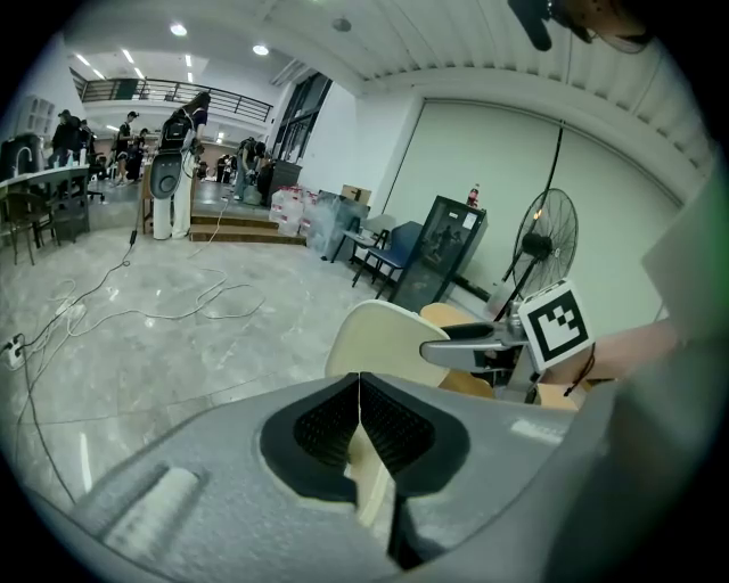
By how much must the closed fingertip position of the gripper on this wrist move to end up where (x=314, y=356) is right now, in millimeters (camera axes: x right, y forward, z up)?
(-243, 745, -305)

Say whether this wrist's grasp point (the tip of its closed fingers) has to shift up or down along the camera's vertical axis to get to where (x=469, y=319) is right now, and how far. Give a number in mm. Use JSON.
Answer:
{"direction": "down", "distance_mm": 114}

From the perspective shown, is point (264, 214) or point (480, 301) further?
point (264, 214)

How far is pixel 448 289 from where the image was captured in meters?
1.29

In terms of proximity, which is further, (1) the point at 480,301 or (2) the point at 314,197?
(2) the point at 314,197

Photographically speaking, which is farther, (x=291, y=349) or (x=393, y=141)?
(x=393, y=141)

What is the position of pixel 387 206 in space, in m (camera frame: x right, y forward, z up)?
(0.394, 2.250, 1.152)

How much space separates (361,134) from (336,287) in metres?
2.38

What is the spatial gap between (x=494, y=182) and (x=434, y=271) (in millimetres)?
1286

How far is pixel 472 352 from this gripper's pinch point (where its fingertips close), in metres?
0.12

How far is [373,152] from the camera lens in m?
2.02

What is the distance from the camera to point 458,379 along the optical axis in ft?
1.74

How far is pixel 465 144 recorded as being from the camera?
1432 mm

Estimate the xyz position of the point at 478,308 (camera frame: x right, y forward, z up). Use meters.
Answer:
(1.220, 1.549, -0.195)

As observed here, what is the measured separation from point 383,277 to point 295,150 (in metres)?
4.53

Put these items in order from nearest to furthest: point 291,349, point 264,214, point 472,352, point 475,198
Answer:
point 472,352 → point 291,349 → point 475,198 → point 264,214

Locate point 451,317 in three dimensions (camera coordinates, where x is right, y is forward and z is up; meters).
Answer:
(0.450, 0.778, -0.138)

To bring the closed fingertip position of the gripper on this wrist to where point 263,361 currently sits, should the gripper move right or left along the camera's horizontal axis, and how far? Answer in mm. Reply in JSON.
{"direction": "left", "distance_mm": 458}

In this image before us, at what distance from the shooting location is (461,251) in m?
1.08

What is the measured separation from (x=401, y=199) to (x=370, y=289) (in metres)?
1.30

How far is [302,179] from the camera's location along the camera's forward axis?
10.356 feet

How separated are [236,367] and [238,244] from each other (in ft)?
5.13

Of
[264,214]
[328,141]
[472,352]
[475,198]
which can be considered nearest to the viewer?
[472,352]

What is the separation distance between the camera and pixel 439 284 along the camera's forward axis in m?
1.22

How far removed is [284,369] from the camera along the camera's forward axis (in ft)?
2.37

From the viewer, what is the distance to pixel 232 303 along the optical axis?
3.069 ft

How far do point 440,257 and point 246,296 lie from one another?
4.571 feet
